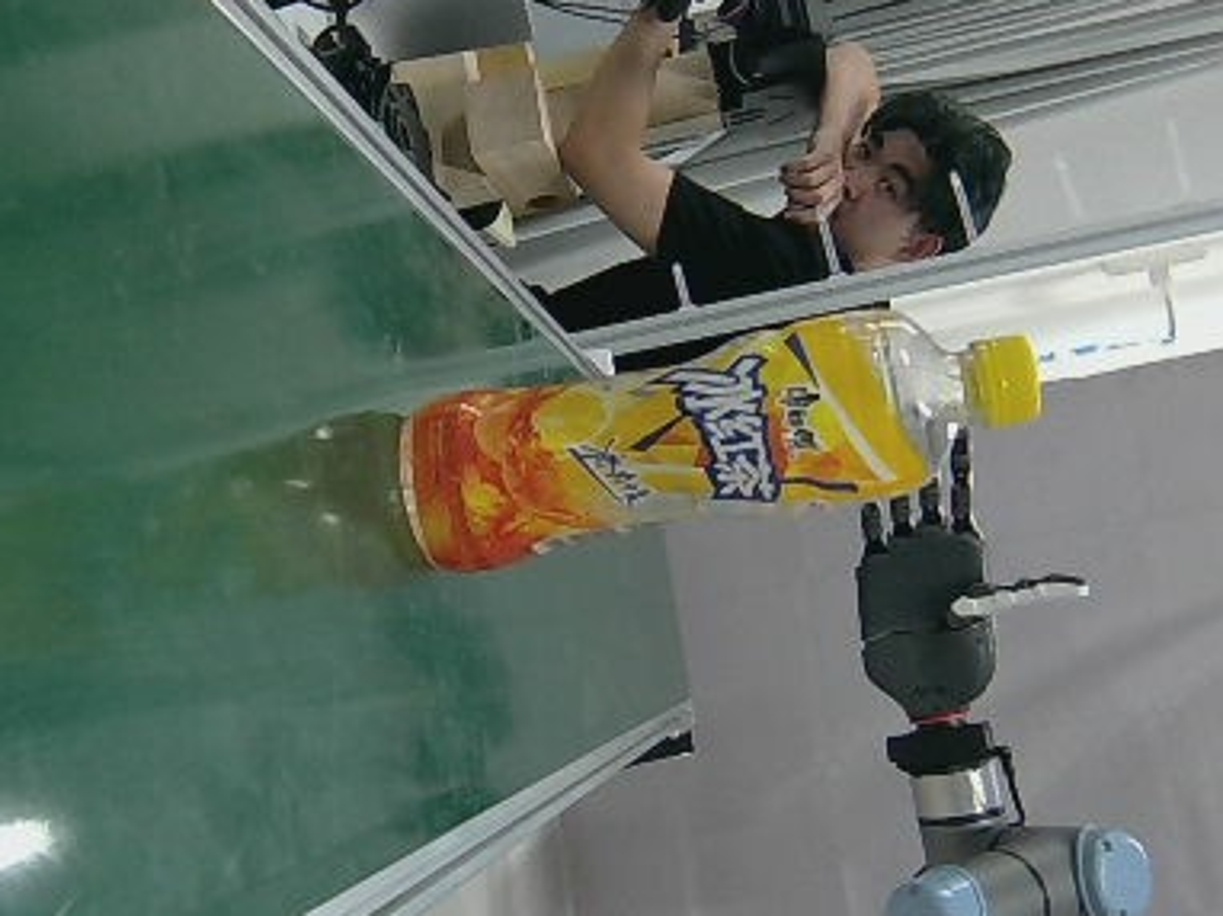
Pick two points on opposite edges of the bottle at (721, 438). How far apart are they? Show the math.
True size ≈ 5.6 cm
Endpoints: (707, 357), (734, 508)
Size in the image = sqrt((734 - 707)^2 + (508 - 357)^2) = 153 px
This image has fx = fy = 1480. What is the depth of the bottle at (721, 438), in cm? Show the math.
Depth = focal length * true size / size in the image = 1480 * 5.6 / 153 = 54.2 cm
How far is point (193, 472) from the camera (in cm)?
34.8
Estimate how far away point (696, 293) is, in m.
1.796
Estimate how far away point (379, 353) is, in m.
0.528
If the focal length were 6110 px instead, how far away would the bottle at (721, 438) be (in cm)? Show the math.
Depth = focal length * true size / size in the image = 6110 * 5.6 / 153 = 223.6 cm
